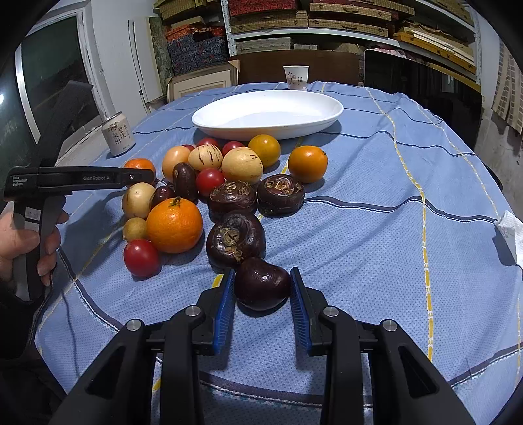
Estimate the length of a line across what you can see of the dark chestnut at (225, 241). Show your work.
Actual span ≈ 4.3 cm
Edges: (206, 250), (262, 227)
Span in the image = sqrt((262 - 206)^2 + (250 - 227)^2) = 61 px
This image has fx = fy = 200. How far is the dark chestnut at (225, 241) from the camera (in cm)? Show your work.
Depth = focal length * actual span / span in the image = 200 * 4.3 / 61 = 14.1 cm
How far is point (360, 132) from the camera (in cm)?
27.6
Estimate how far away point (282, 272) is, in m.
0.11
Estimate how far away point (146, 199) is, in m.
0.18
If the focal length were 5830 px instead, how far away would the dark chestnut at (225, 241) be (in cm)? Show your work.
Depth = focal length * actual span / span in the image = 5830 * 4.3 / 61 = 411.0 cm
